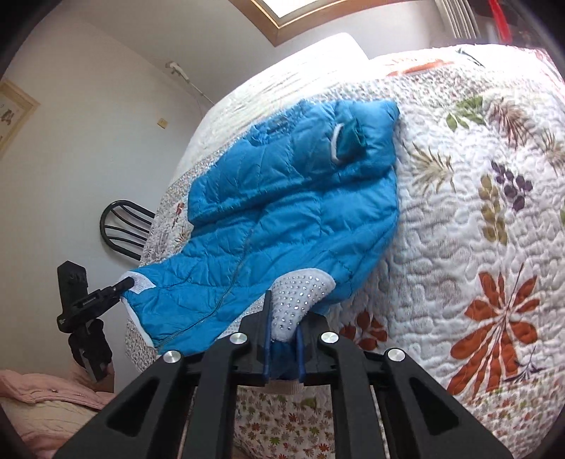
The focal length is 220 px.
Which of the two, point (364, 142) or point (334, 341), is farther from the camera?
point (364, 142)

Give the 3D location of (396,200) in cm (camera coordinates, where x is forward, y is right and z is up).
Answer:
(22.8, 13.3, 4.7)

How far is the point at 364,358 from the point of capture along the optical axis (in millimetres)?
64

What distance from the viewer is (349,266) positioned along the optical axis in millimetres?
205

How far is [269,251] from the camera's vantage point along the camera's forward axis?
0.981ft

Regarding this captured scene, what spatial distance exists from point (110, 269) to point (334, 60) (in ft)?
5.179

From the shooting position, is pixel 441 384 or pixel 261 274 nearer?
pixel 441 384

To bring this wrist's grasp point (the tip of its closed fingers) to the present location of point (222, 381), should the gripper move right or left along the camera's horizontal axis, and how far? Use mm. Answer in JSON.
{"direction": "left", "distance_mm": 20}

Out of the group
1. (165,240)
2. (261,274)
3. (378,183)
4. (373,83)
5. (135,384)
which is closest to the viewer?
(135,384)

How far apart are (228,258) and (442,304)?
1.016 ft

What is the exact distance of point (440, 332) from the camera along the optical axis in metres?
0.164

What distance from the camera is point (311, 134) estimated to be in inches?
13.02

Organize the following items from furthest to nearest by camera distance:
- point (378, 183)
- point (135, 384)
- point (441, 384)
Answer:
point (378, 183) → point (441, 384) → point (135, 384)

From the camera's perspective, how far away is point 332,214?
26.8cm

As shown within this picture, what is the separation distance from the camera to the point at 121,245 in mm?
1111

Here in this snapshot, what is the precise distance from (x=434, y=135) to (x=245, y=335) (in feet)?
1.190

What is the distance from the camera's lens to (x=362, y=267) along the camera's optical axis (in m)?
0.207

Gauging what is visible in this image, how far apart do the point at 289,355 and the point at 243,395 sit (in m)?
0.249

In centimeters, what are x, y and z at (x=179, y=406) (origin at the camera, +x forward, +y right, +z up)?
(4.9, -3.4, -5.4)

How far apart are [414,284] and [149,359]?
2.053 feet

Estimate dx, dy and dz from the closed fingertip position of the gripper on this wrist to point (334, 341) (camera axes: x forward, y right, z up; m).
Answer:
(-0.055, 0.019, -0.002)

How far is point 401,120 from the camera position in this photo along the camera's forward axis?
293mm

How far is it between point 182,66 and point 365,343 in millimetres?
2179

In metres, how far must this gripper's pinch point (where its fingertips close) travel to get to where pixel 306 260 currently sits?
0.119

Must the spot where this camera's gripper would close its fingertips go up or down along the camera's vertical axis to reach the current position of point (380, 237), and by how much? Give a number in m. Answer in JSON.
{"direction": "up", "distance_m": 0.039}

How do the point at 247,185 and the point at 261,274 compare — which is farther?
the point at 247,185

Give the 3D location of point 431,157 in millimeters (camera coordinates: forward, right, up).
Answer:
(234, 206, 115)
